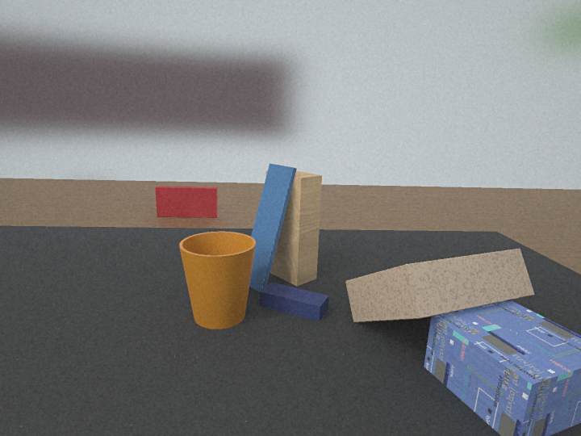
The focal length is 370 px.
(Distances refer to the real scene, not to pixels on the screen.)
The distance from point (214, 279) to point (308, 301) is 11.8 centimetres.
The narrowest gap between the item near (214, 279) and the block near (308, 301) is 2.0 centimetres.
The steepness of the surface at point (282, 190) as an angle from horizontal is 73°.
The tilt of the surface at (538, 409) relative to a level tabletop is 90°.
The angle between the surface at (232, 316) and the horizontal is 82°.
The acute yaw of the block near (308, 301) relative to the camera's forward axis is 65°.
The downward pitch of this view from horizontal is 15°.
